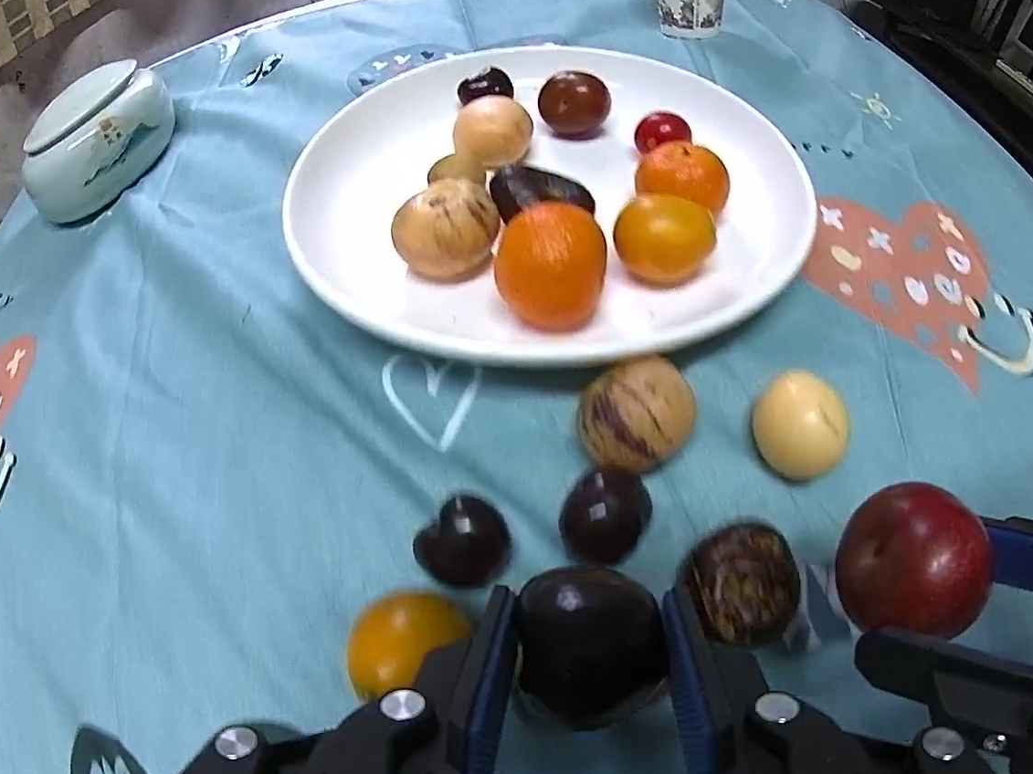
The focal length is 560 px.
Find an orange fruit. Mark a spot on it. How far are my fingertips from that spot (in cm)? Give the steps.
Where the fingertips would meet: pixel (586, 604), depth ≈ 13.1 cm
Orange fruit: pixel (553, 246), depth ≈ 18.6 cm
Forward = object depth − fingertip depth = 18.6 − 13.1 = 5.5 cm
Right of the fingertips ≈ -1.2 cm
Down from the fingertips ≈ -10.9 cm
Total distance = √(forward² + right² + down²) = √(5.5² + (-1.2)² + (-10.9)²) = 12.3 cm
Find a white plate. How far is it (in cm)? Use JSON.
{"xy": [371, 156], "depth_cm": 25.6}
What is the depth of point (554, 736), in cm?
16.1
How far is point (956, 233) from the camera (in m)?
0.281
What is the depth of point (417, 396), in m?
0.209
